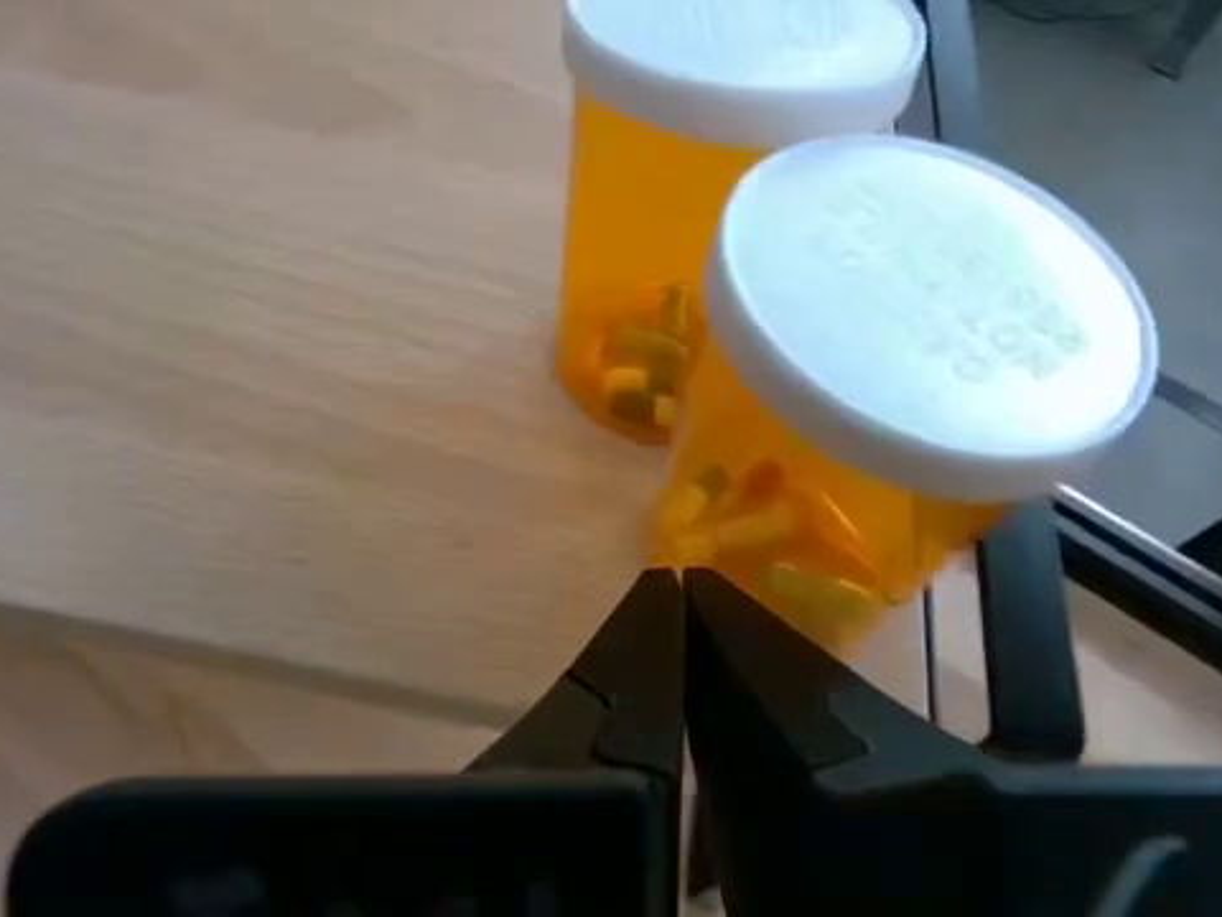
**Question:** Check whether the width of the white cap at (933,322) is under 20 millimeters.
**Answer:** no

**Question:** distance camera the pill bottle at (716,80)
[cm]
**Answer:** 9 centimeters

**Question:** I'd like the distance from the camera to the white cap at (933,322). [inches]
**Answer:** 3 inches

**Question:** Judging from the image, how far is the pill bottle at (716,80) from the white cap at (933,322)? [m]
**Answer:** 0.04 meters

